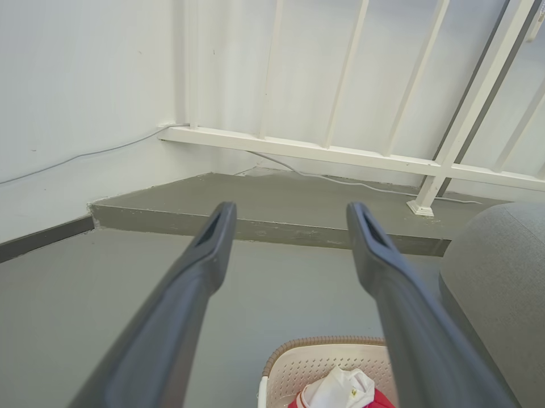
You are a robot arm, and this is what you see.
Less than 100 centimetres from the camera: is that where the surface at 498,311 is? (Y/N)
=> Y
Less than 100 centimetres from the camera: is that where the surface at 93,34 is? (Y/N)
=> Y
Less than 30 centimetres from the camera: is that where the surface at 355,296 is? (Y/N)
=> N
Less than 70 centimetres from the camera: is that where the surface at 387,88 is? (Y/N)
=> N
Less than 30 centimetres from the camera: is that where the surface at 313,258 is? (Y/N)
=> N
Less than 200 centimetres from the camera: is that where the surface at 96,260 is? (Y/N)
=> Y
